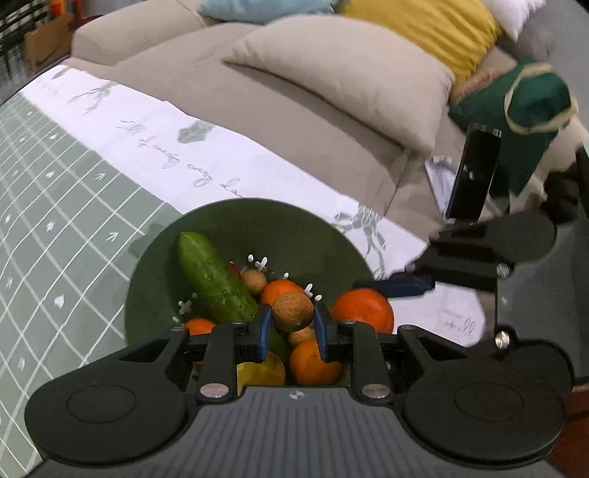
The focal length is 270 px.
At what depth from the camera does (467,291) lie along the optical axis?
0.333 metres

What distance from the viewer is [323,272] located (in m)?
0.259

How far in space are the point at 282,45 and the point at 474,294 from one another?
1.765 feet

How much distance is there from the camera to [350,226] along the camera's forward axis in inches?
13.36

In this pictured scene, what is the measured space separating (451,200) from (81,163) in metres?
0.556

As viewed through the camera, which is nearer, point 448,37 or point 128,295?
point 128,295

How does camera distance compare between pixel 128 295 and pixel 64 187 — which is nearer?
pixel 128 295

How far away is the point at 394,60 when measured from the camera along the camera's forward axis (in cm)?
43.4

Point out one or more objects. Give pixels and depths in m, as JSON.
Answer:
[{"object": "tablecloth", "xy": [74, 228], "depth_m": 0.254}, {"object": "green bowl", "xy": [257, 220], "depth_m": 0.245}]

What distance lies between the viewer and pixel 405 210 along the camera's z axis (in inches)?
15.46

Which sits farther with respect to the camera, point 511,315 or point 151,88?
point 151,88

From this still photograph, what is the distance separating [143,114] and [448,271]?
0.470m

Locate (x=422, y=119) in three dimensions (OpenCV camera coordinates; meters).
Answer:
(0.209, -0.209, 0.386)

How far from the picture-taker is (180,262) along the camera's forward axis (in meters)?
0.209

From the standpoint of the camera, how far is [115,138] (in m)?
0.332

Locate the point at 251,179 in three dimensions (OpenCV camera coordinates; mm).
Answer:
(-57, -84, 343)

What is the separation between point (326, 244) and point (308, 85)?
34.0 centimetres

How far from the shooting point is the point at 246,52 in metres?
0.433
